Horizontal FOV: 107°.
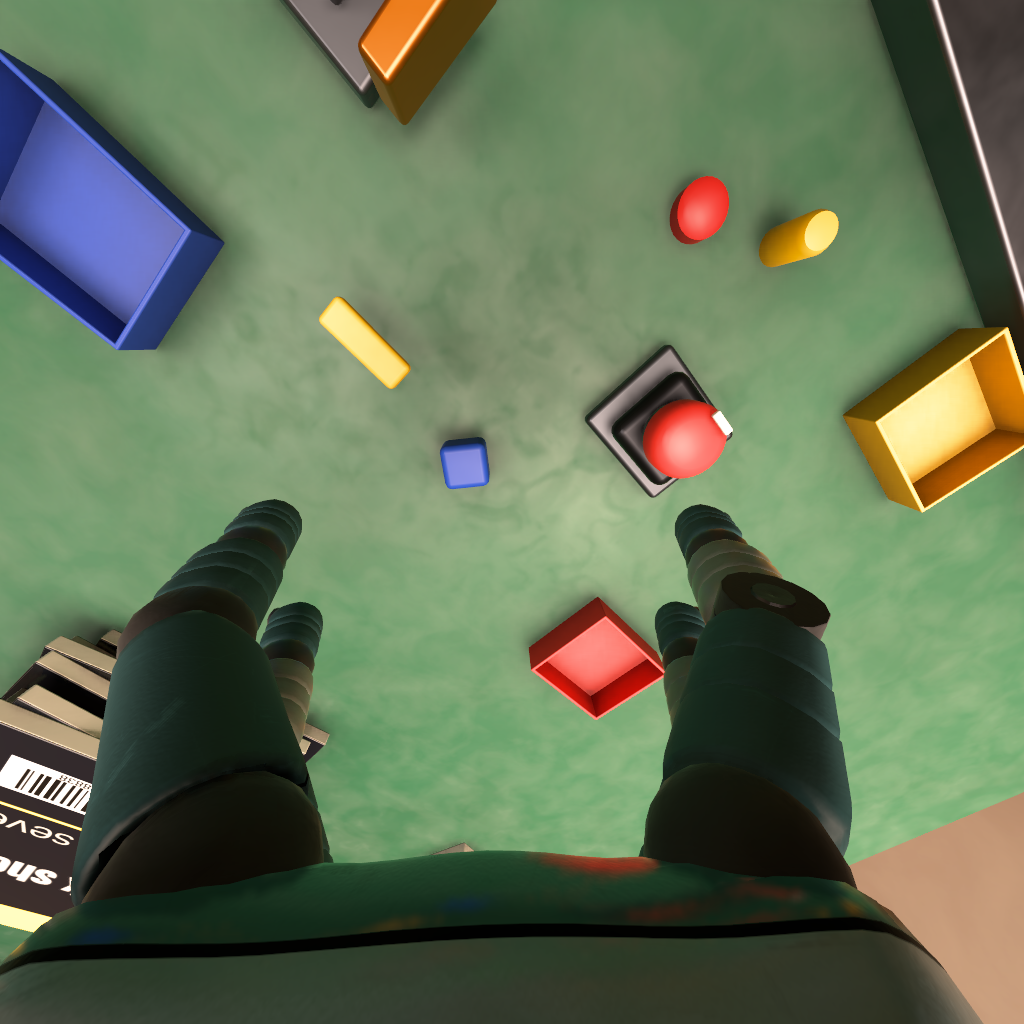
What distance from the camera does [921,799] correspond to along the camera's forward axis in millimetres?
499

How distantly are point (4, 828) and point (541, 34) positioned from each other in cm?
66.3

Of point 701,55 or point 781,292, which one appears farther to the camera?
point 781,292

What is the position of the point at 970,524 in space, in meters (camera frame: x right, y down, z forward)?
(0.399, 0.011, 0.327)

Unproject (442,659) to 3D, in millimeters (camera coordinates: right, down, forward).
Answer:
(-68, 144, 366)

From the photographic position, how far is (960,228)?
0.759 ft

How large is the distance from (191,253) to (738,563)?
306mm

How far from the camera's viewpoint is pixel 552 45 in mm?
197

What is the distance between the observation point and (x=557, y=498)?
0.990 ft

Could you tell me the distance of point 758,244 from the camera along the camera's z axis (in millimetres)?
237

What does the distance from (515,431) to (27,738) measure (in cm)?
40.3

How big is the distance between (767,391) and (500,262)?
0.209 m

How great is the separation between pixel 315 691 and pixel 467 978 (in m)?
0.431

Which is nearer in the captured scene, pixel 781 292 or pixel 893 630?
pixel 781 292

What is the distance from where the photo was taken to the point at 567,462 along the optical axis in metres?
0.290

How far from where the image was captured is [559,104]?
0.677ft

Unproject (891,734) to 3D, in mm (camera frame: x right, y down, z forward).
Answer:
(445, 261, 441)

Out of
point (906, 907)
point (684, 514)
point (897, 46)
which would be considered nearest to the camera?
point (684, 514)

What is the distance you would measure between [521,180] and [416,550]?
0.260m

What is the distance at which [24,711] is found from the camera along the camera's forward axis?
26.5 cm

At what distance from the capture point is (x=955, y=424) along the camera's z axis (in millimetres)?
287

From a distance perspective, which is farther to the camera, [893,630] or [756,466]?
[893,630]

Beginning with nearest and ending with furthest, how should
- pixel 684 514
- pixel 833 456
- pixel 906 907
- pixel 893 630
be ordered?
pixel 684 514 → pixel 833 456 → pixel 893 630 → pixel 906 907
